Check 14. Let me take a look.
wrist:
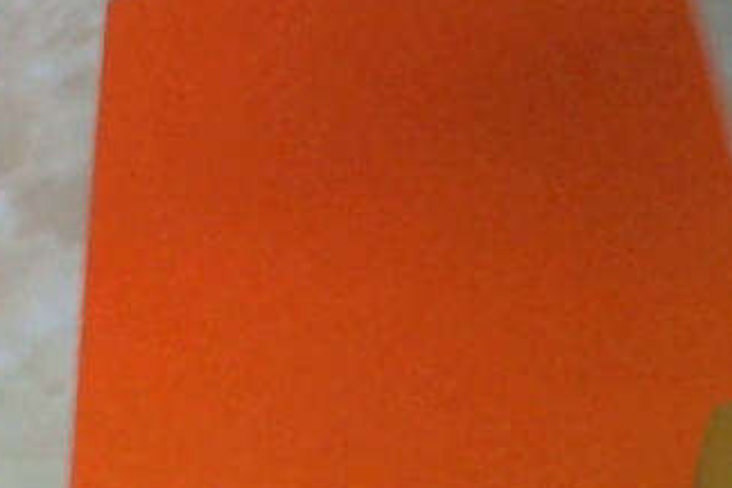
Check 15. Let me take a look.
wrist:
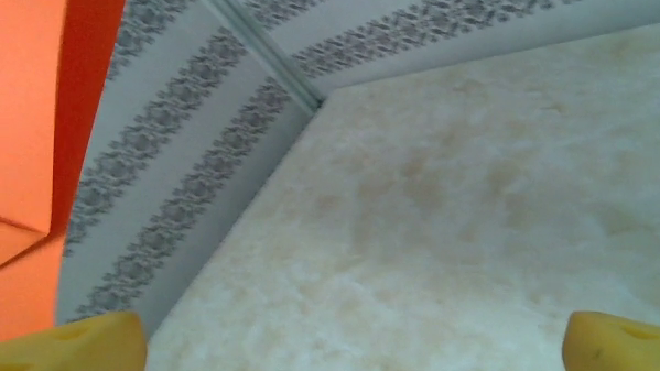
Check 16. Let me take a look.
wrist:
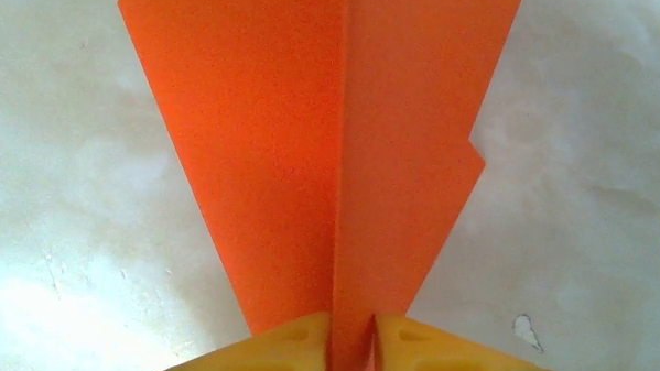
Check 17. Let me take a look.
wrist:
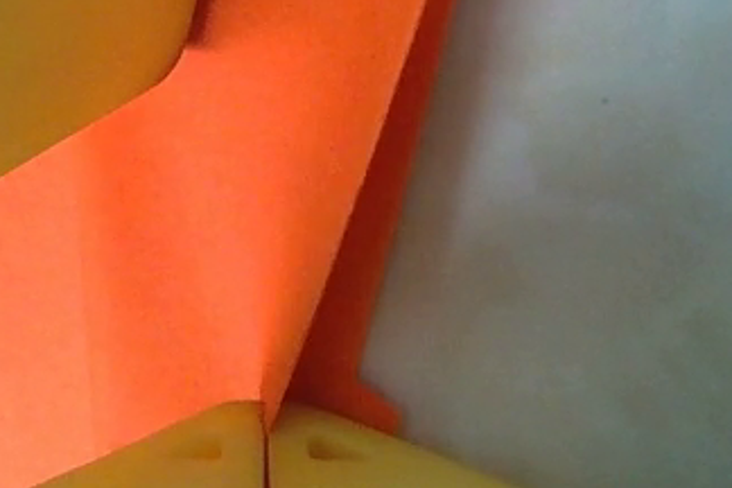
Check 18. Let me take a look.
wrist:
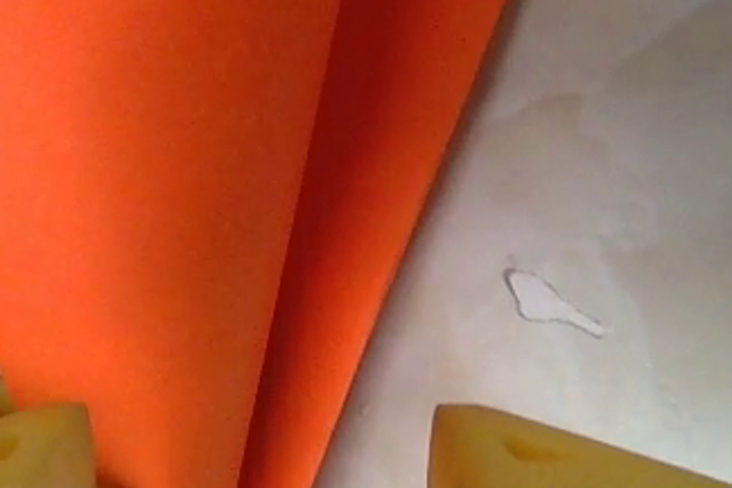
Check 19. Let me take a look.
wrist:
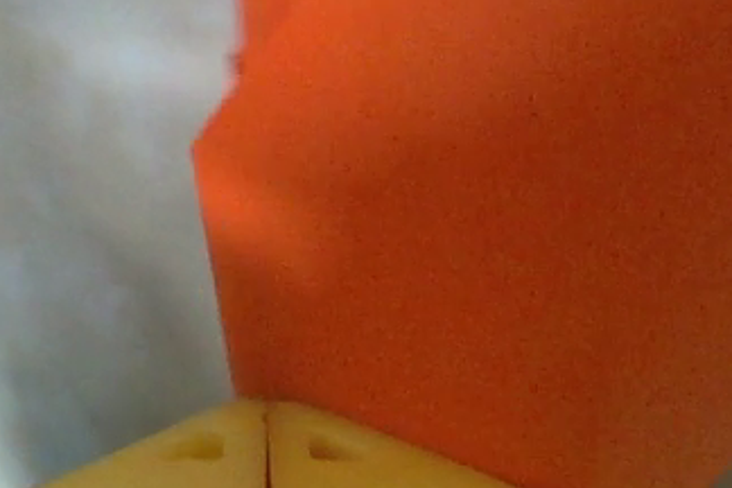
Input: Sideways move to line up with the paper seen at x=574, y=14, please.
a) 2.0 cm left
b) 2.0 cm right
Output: b) 2.0 cm right
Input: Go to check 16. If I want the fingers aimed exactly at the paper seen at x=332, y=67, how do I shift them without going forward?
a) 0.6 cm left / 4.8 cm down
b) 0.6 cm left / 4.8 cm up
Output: b) 0.6 cm left / 4.8 cm up
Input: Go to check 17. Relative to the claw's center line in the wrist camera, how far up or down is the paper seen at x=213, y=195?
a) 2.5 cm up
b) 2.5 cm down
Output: a) 2.5 cm up
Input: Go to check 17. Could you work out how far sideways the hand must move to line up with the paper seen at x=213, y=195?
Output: 0.5 cm left
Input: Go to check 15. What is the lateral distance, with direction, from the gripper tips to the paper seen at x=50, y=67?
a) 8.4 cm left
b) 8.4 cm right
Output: a) 8.4 cm left
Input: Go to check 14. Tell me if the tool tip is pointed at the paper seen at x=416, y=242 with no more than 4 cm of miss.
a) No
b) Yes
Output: a) No
